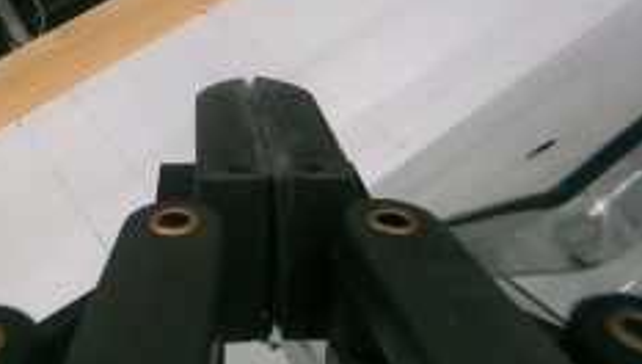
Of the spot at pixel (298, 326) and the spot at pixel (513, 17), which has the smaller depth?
spot at pixel (298, 326)

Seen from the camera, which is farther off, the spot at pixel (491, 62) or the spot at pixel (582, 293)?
spot at pixel (491, 62)

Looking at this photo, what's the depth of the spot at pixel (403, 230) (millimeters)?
81

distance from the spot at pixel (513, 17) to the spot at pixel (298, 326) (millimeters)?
245

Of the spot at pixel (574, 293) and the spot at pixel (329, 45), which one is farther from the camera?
spot at pixel (329, 45)

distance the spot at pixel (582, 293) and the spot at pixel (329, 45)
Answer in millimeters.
162

